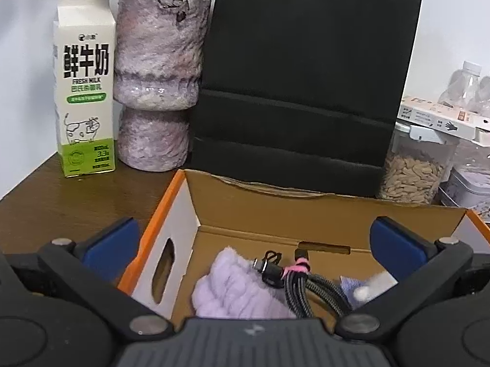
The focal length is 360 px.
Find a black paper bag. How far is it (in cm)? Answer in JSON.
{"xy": [306, 60], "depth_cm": 43.0}
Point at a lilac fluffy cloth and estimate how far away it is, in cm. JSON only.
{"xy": [233, 287], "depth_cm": 23.2}
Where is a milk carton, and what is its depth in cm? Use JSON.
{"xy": [85, 84], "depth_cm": 40.1}
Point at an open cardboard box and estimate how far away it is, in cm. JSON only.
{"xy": [282, 210], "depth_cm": 36.3}
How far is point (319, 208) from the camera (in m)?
0.360
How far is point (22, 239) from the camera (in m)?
0.298
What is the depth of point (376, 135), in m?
0.449
